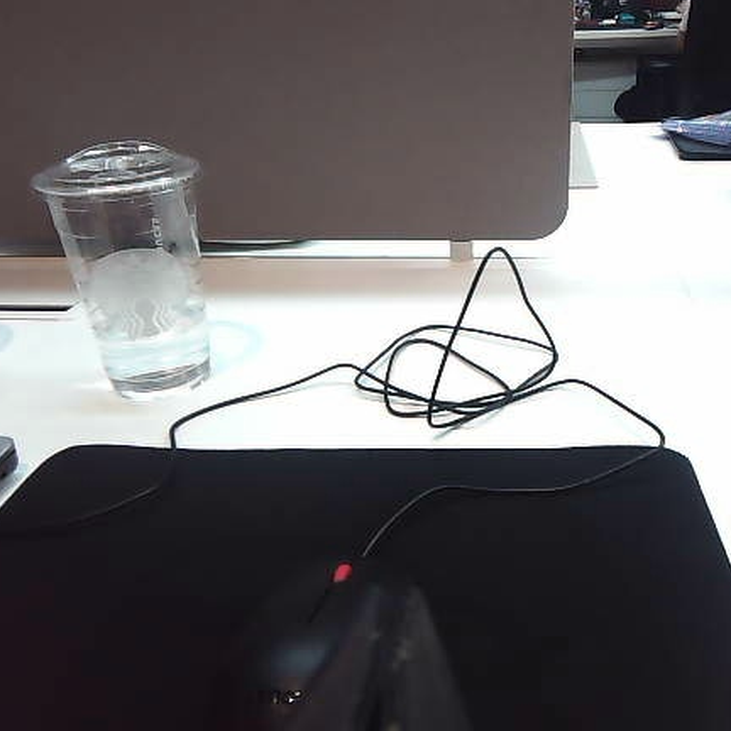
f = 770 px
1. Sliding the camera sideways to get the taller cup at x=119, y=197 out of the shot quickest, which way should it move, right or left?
Right
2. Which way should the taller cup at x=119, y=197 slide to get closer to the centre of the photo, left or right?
Right
